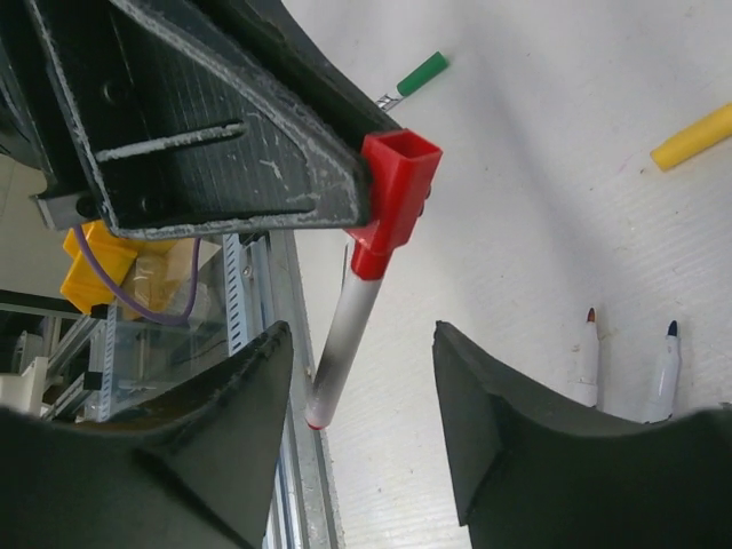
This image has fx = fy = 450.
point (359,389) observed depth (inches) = 12.3
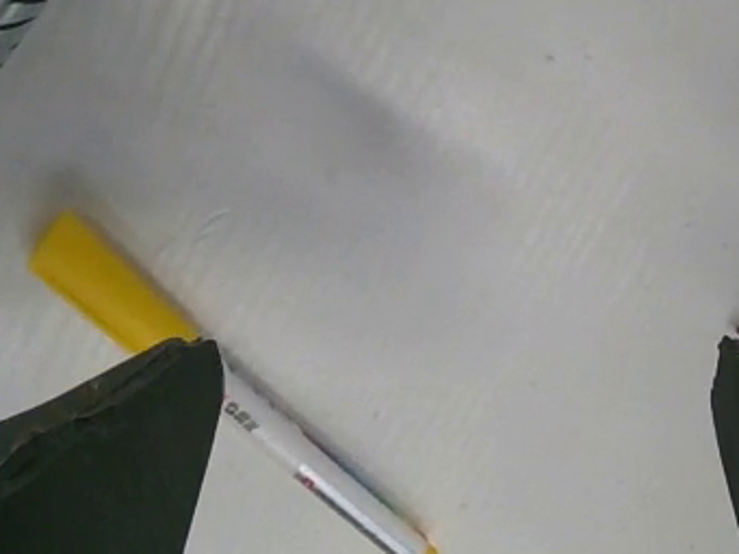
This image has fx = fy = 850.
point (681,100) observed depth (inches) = 8.6
